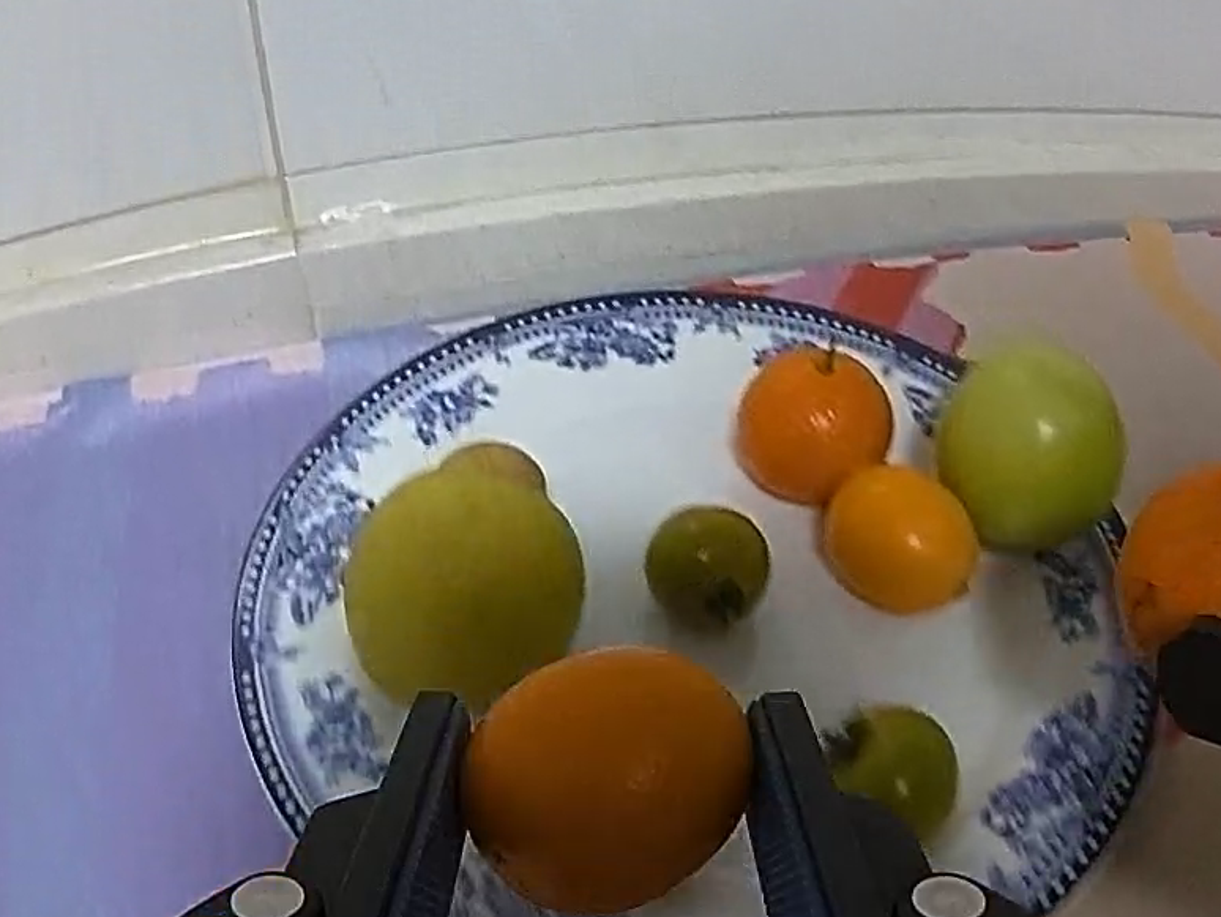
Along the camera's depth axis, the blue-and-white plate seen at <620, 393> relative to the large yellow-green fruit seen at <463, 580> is farther.
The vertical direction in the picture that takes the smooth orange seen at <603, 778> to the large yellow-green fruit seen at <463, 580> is up.
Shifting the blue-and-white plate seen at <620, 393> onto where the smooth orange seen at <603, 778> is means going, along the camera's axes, 0.2 inches to the left, 2.2 inches down and 7.0 inches back.
